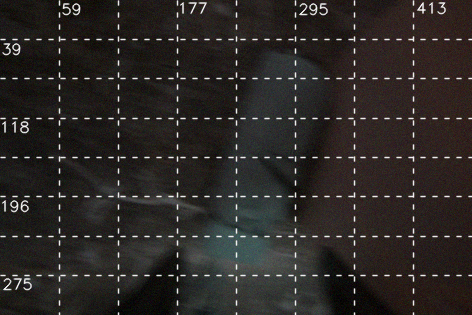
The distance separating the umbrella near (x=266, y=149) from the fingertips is 0.065 m.
